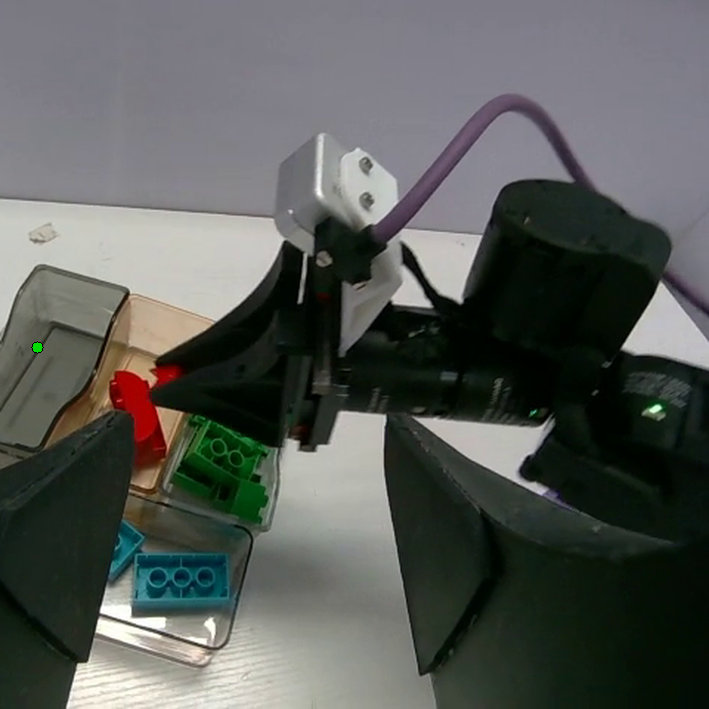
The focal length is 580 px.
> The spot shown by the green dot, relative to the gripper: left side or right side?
left
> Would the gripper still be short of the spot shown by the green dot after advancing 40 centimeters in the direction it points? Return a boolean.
false
